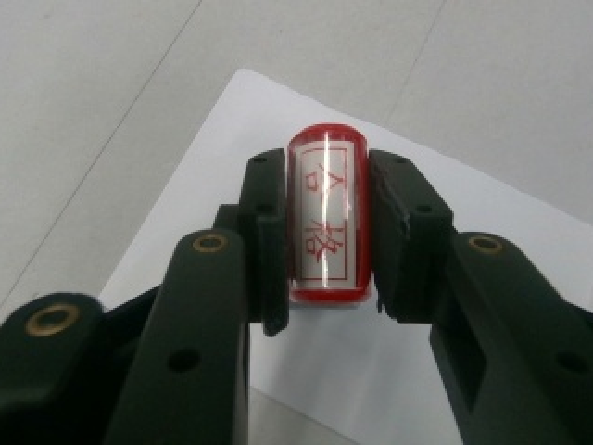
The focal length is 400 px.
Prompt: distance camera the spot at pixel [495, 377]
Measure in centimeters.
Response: 6.0 centimeters

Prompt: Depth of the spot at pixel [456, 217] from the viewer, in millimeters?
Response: 144 millimeters

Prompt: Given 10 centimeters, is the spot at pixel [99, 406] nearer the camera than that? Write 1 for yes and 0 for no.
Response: 1

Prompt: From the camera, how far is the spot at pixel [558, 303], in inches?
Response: 2.5 inches

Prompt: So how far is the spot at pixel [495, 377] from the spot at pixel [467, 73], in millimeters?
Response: 135 millimeters

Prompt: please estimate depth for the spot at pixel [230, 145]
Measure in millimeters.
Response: 151 millimeters

